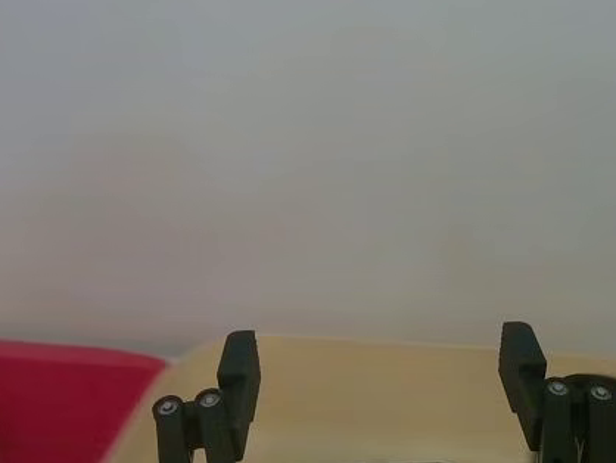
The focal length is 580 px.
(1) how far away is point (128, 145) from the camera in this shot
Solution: 382 millimeters
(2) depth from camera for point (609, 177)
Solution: 336 millimeters
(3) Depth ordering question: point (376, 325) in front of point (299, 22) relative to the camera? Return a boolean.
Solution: false
